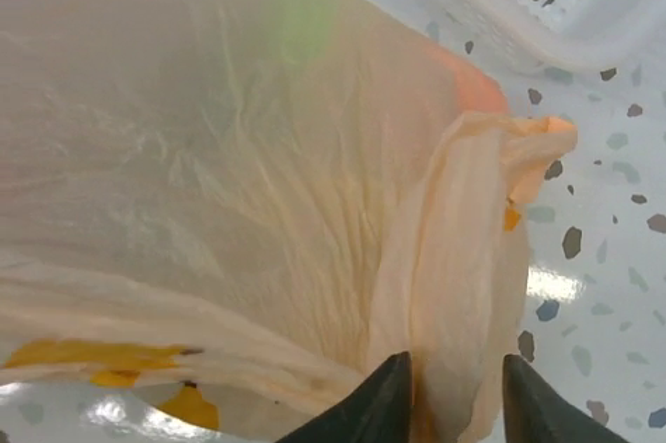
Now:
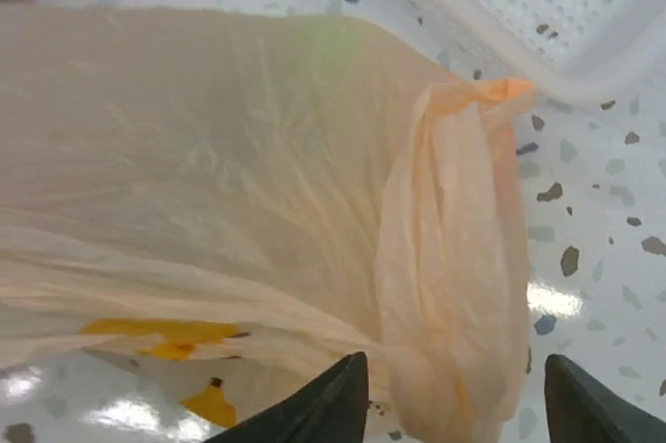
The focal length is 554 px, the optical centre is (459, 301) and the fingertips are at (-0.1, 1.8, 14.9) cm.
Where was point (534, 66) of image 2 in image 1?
[531, 30]
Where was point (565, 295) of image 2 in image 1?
[568, 278]
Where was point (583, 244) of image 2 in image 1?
[586, 224]
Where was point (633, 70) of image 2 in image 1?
[635, 36]
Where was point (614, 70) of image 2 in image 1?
[616, 36]
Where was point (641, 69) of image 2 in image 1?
[644, 34]
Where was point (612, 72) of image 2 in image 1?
[613, 38]
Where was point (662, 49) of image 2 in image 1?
out of view
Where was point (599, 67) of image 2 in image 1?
[598, 35]
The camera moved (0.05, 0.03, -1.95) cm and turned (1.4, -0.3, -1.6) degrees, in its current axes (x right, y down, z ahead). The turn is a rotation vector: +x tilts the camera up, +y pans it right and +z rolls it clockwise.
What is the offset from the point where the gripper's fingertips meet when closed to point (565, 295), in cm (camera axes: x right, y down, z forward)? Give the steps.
In image 1: (568, 278)
Lens distortion: small
Corrected for the turn = (568, 278) rotated by (-1.4, 0.3, 1.6) degrees = (571, 295)
Disparity in x = 571 - 565 = 6 px, too small to triangulate
Estimated depth: about 36.7 cm
Right of the camera = (x - centre x) * depth / focal length = (565 - 459) * 36.7 / 554 = 7.0 cm
Down from the camera = (y - centre y) * depth / focal length = (295 - 301) * 36.7 / 554 = -0.4 cm
Offset = (right, down, depth) - fingertips = (7.0, -0.4, 36.7) - (-0.1, 1.8, 14.9) = (7.1, -2.2, 21.8) cm
Would the fingertips close on that exact spot? no
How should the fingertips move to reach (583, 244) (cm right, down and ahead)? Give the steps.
In image 1: (586, 224)
Lens distortion: small
Corrected for the turn = (586, 224) rotated by (-1.4, 0.3, 1.6) degrees = (591, 241)
Disparity in x = 591 - 583 = 8 px, too small to triangulate
Estimated depth: about 37.0 cm
Right of the camera = (x - centre x) * depth / focal length = (583 - 459) * 37.0 / 554 = 8.3 cm
Down from the camera = (y - centre y) * depth / focal length = (244 - 301) * 37.0 / 554 = -3.8 cm
Offset = (right, down, depth) - fingertips = (8.3, -3.8, 37.0) - (-0.1, 1.8, 14.9) = (8.4, -5.6, 22.1) cm
Would the fingertips close on that exact spot? no
